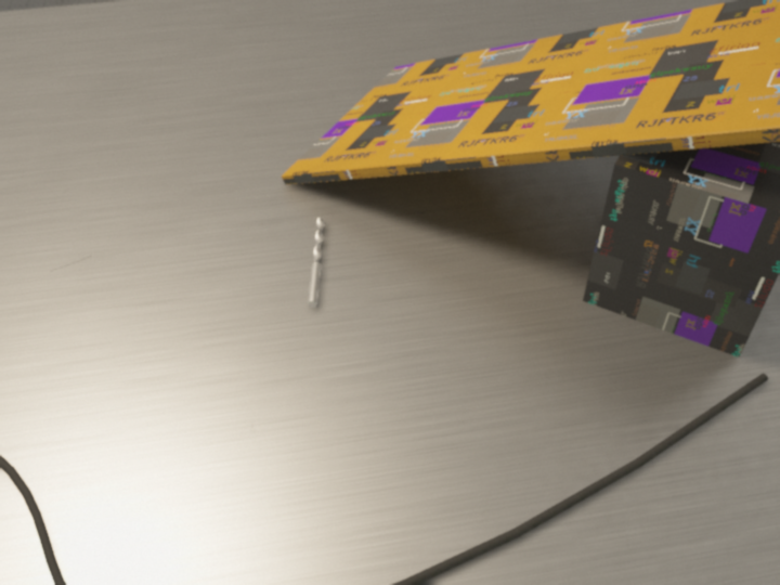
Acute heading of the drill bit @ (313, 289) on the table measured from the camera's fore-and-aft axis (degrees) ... 1°
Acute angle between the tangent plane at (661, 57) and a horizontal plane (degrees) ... 25°
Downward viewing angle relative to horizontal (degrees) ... 46°
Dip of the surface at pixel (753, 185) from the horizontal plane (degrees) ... 0°
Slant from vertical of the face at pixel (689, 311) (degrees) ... 0°
